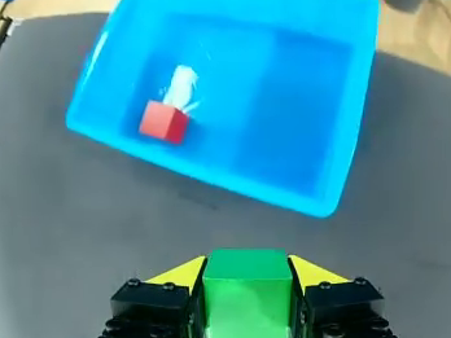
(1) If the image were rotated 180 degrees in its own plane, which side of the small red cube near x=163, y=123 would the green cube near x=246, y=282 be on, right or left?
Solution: left
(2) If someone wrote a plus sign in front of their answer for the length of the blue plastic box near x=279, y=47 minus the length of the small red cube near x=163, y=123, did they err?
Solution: no
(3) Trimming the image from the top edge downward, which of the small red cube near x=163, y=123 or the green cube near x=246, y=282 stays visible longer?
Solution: the green cube
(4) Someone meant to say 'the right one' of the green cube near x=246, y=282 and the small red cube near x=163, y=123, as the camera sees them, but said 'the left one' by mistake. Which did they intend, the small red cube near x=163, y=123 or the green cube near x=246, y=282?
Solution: the green cube
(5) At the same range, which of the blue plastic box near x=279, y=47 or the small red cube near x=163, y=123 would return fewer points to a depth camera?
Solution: the small red cube
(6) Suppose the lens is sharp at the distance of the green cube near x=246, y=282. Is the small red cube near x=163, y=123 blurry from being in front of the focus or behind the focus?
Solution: behind the focus
